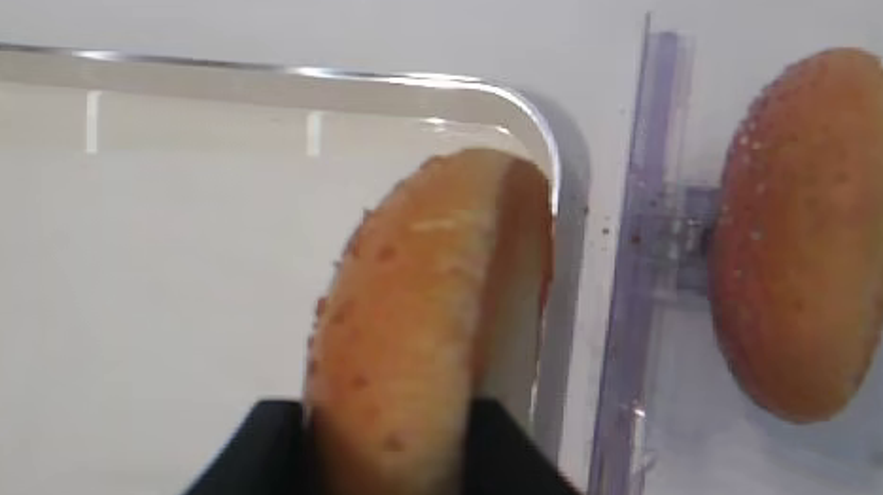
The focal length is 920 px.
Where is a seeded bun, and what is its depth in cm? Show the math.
Pixel: (821, 167)
Edges: (780, 416), (839, 50)
Span in the image = √((839 − 780)² + (416 − 50)²) = 371 px
Real span ≈ 8.8 cm
Distance from the camera = focal length × real span / span in the image = 920 × 8.8 / 371 = 21.8 cm
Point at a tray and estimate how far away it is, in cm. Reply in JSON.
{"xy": [116, 233], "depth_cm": 35.0}
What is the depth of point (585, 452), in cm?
30.4
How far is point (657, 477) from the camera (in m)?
0.298
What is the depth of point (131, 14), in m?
0.348
